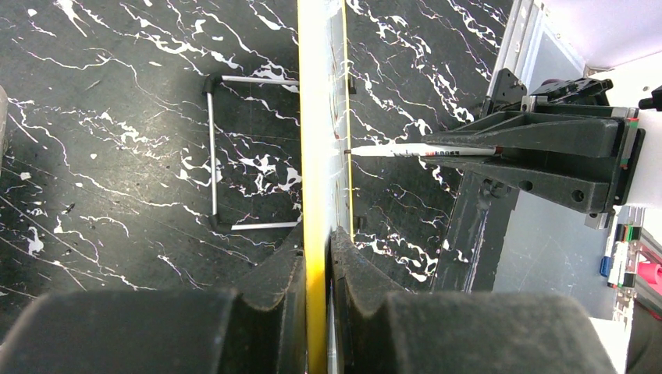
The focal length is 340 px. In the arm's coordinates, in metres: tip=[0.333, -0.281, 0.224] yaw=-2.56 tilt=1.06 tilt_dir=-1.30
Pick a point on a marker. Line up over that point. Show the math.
Marker: pixel (414, 149)
Where the gripper would land: (219, 226)
Offset right in the picture ≈ 0.121 m
Offset up in the picture ≈ 0.063 m
Picture right, in the arm's axes = (cos(yaw), sin(yaw)) = (cos(-2.56), sin(-2.56)) = (-0.836, -0.549)
Picture up, in the arm's axes = (-sin(yaw), cos(yaw)) = (0.549, -0.836)
Move = offset right · picture right + offset up · picture up = 0.121 · (-0.836, -0.549) + 0.063 · (0.549, -0.836) = (-0.067, -0.119) m
Target = tip + move = (0.333, -0.281) + (-0.067, -0.119) = (0.266, -0.400) m
Distance to move = √((-0.067)² + (-0.119)²) = 0.137 m
Already lined up (within 0.02 m)? 0.137 ≥ 0.02, so no
